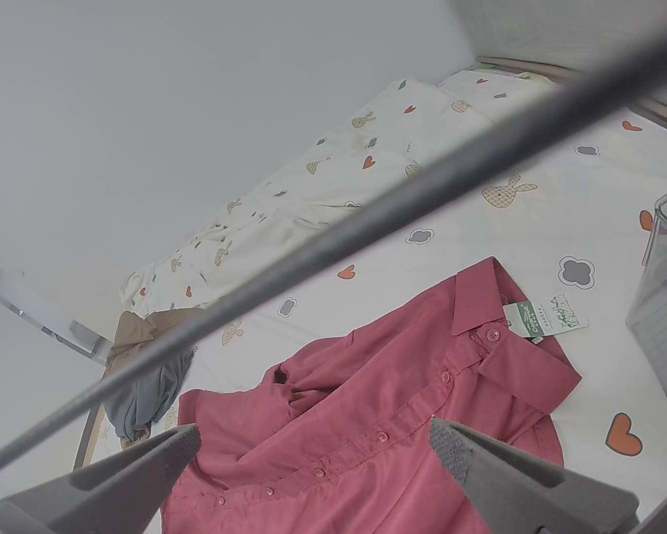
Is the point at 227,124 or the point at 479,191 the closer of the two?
the point at 479,191

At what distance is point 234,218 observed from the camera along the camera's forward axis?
3.082ft

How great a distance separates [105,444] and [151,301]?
0.624m

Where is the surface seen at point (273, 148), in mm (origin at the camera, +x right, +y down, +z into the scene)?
(-228, -465, 966)

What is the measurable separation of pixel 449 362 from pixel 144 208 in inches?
53.73

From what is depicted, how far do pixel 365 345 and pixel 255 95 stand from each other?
950 mm

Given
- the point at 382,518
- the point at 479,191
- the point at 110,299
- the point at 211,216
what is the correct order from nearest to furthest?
the point at 382,518
the point at 479,191
the point at 211,216
the point at 110,299

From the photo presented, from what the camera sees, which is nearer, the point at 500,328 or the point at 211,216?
the point at 500,328

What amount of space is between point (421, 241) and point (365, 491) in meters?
0.354

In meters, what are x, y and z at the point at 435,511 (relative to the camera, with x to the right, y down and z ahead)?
(0.094, 0.208, 0.160)

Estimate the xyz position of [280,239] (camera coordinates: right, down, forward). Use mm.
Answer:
(-122, -64, 601)

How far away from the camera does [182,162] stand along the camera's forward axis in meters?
0.954

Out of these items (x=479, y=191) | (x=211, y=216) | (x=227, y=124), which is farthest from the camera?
(x=211, y=216)

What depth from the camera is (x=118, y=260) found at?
1232 millimetres

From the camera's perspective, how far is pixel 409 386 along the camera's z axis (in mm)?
242

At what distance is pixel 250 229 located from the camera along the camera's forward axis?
0.658 metres

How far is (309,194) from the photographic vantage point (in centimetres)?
59.8

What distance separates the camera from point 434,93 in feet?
1.853

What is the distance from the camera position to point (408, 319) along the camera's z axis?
0.956 feet

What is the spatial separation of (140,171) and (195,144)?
303 millimetres

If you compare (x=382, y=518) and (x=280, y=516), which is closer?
(x=382, y=518)

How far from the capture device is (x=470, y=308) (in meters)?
0.256

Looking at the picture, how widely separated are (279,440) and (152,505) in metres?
0.245
